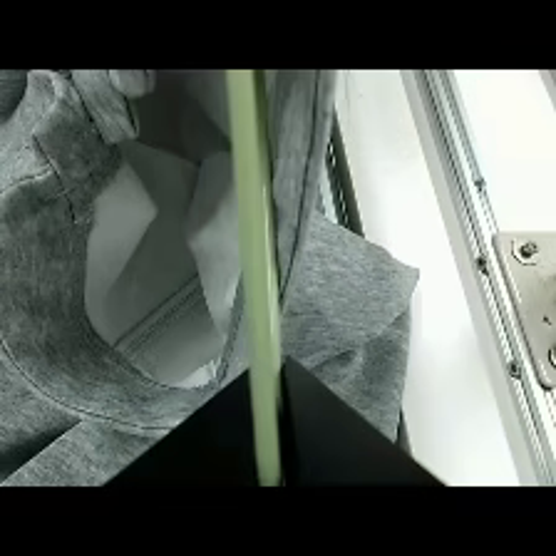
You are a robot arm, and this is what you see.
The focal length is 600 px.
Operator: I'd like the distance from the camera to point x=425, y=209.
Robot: 37.6 cm
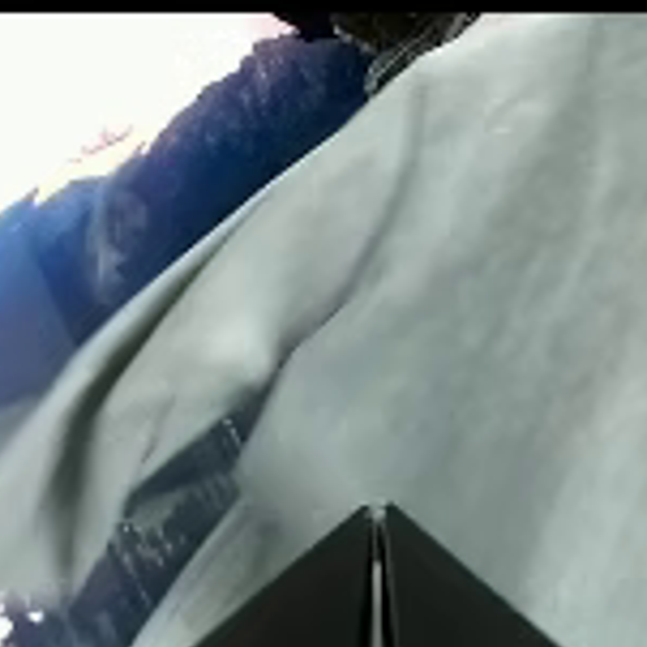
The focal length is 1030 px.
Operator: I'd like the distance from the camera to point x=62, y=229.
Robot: 79.6 cm
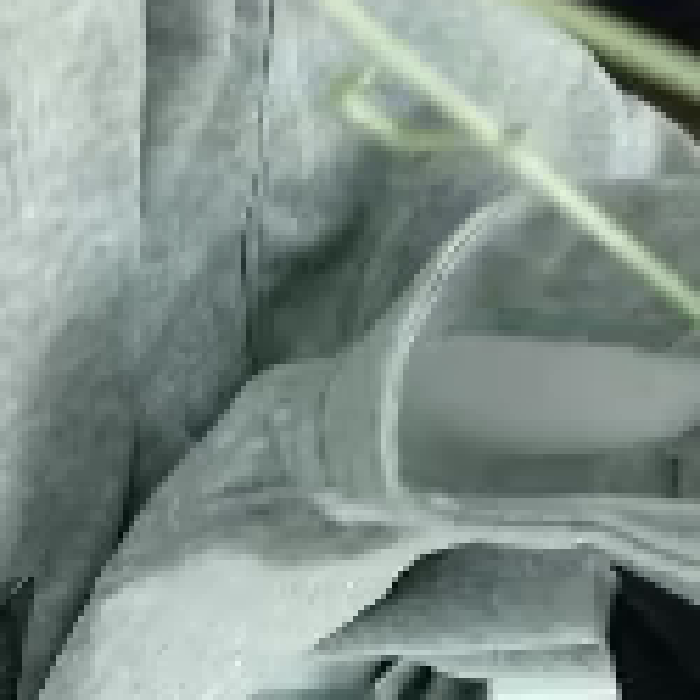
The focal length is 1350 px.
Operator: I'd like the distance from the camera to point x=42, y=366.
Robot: 29.8 cm
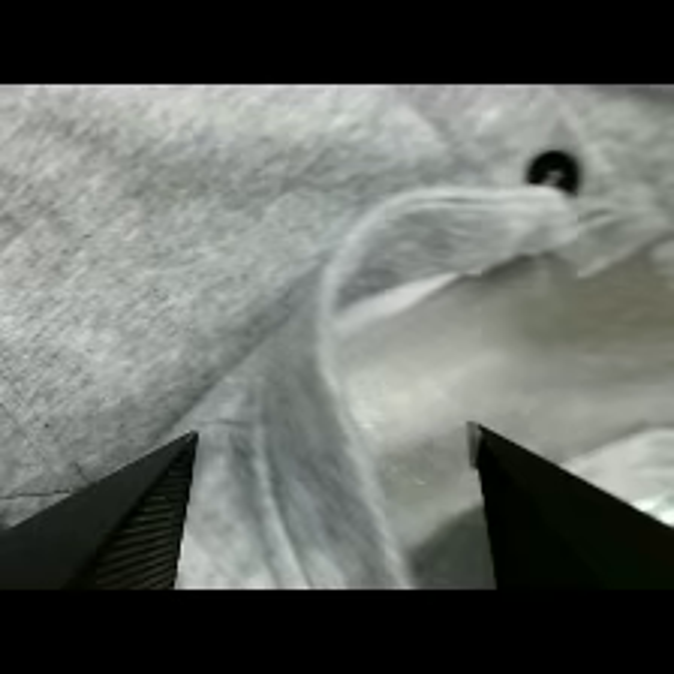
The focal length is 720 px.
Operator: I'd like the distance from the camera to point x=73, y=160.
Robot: 20.7 cm
